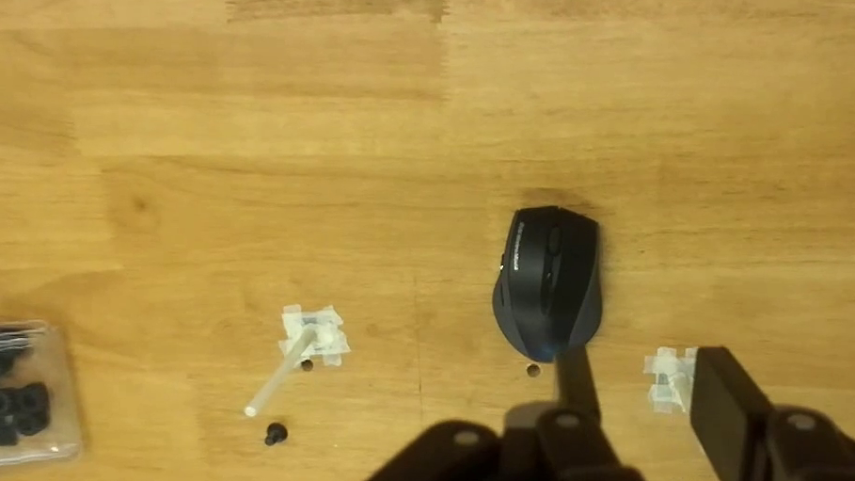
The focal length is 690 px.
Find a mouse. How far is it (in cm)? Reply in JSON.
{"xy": [549, 279], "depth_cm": 42.3}
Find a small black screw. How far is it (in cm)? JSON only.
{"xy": [277, 434], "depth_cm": 50.5}
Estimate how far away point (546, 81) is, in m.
0.423
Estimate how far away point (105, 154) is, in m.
0.457
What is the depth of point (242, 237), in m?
0.467
